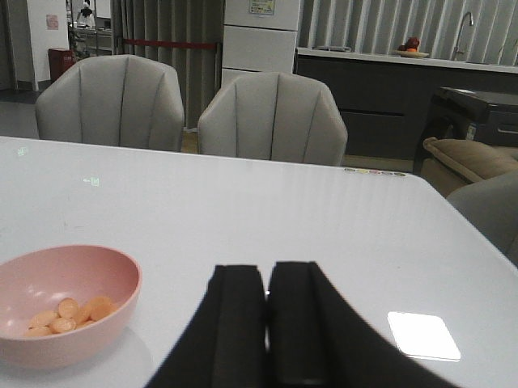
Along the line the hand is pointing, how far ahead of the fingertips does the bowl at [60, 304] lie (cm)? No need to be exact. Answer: Estimated 21 cm.
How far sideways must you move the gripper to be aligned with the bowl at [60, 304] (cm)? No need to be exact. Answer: 19 cm left, roughly.
